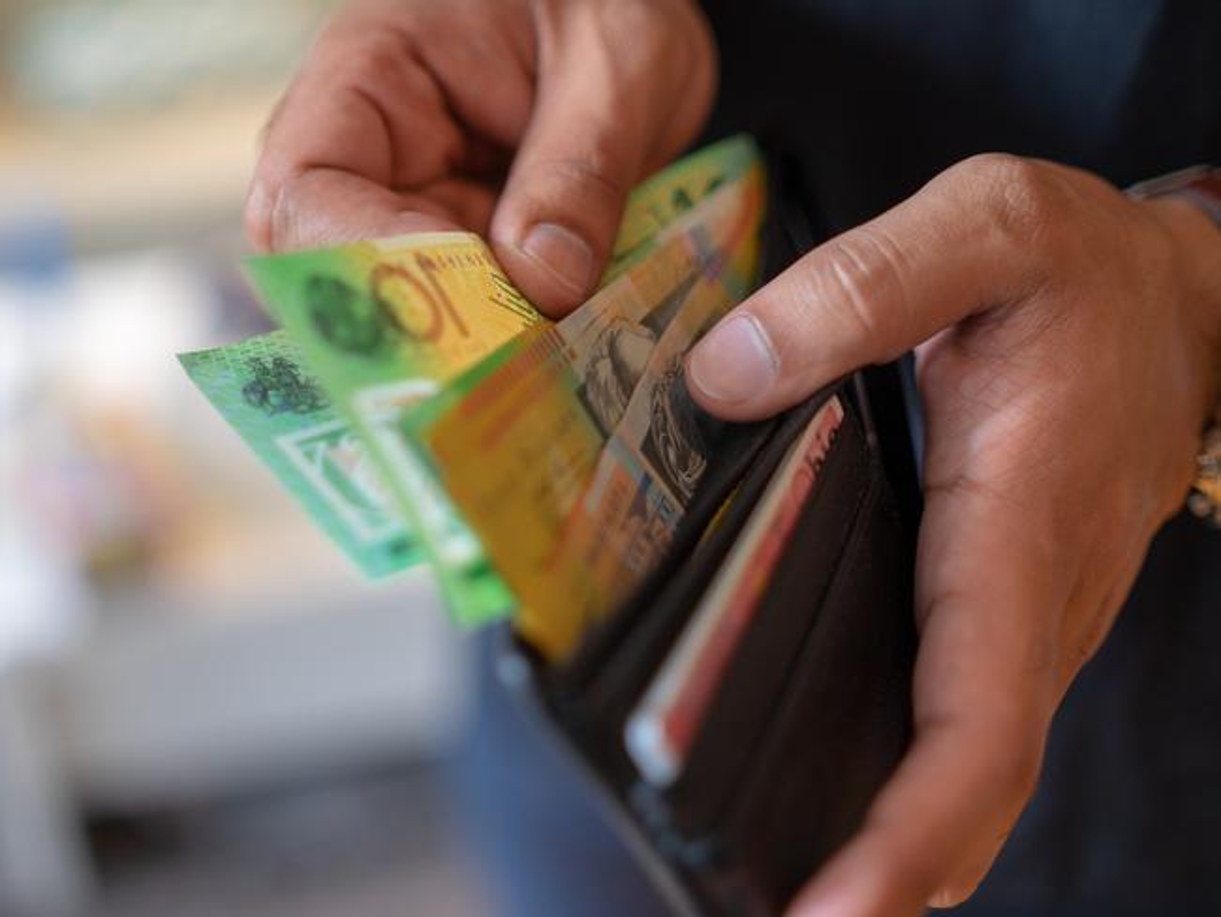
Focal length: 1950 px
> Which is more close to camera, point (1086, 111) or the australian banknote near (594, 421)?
australian banknote near (594, 421)
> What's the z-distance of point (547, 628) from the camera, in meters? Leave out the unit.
0.358
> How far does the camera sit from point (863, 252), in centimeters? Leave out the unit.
42.2
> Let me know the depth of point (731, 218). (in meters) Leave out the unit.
0.486
